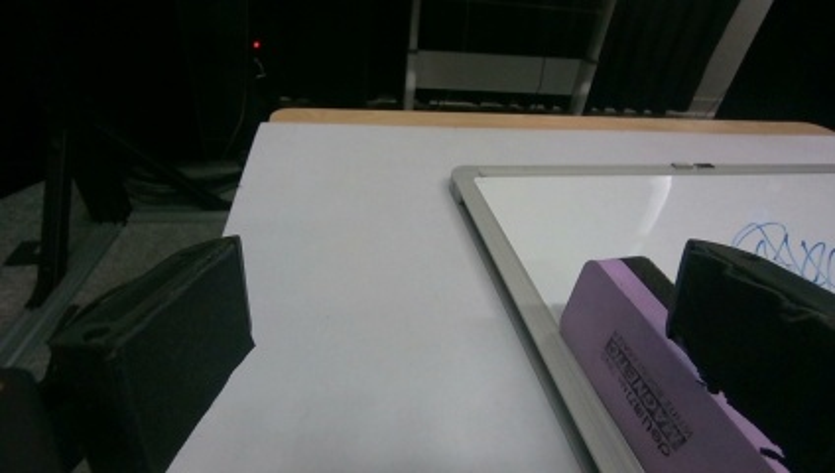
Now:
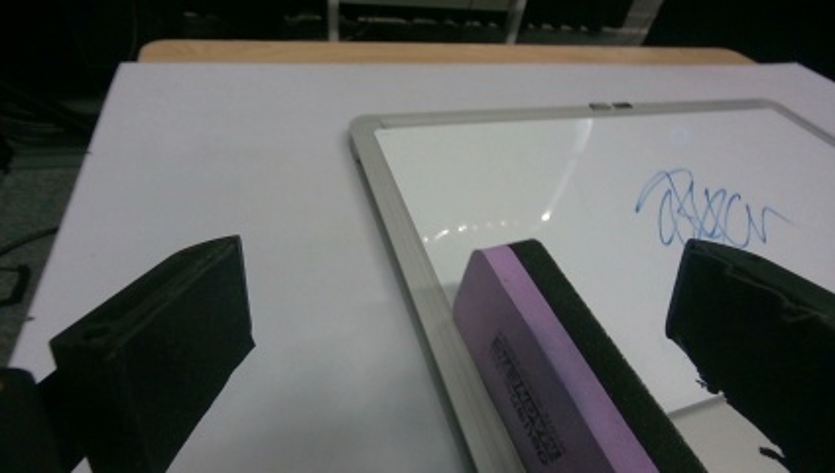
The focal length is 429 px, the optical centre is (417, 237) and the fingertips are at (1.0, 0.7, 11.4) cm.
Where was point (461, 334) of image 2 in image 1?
[568, 344]
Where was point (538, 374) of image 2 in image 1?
[658, 364]
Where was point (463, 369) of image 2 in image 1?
[573, 374]
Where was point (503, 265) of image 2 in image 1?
[616, 272]
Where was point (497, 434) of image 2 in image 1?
[611, 433]
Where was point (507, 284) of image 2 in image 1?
[622, 287]
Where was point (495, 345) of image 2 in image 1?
[609, 347]
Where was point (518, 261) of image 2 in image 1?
[631, 270]
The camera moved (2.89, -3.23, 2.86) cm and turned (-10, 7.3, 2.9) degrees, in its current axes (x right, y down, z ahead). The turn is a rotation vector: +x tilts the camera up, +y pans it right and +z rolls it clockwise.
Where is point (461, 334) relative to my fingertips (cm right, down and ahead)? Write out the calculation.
Match in image 1: (568, 344)
Lens distortion: small
Without the rotation = (568, 344) rotated by (10, -7.3, -2.9) degrees = (509, 259)
Shift in y = 259 − 334 = -75 px
Pixels from centre = 259 − 237 = 22 px
Depth = (focal length × move down − pixels from centre × move ahead) / shift = (429 × (-3.23) − 22 × 2.86) / (-75) = (-1385.67 − 62.92) / (-75) = -1448.59 / (-75) = 19.3 cm
Right of the camera = (x − centre x) × depth / focal length = (461 − 417) × 19.3 / 429 = 2.0 cm
Down from the camera = (y − centre y) × depth / focal length = (334 − 237) × 19.3 / 429 = 4.4 cm
Offset = (right, down, depth) − fingertips = (2.0, 4.4, 19.3) − (1.0, 0.7, 11.4) = (1.0, 3.7, 7.9) cm
Would the fingertips close on that exact spot? no
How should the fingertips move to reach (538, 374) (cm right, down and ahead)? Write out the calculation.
Match in image 1: (658, 364)
Lens distortion: small
Without the rotation = (658, 364) rotated by (10, -7.3, -2.9) degrees = (588, 271)
Shift in y = 271 − 374 = -103 px
Pixels from centre = 271 − 237 = 34 px
Depth = (focal length × move down − pixels from centre × move ahead) / shift = (429 × (-3.23) − 34 × 2.86) / (-103) = (-1385.67 − 97.24) / (-103) = -1482.91 / (-103) = 14.4 cm
Right of the camera = (x − centre x) × depth / focal length = (538 − 417) × 14.4 / 429 = 4.1 cm
Down from the camera = (y − centre y) × depth / focal length = (374 − 237) × 14.4 / 429 = 4.6 cm
Offset = (right, down, depth) − fingertips = (4.1, 4.6, 14.4) − (1.0, 0.7, 11.4) = (3.1, 3.9, 3.0) cm
Would the fingertips close on that exact spot? no
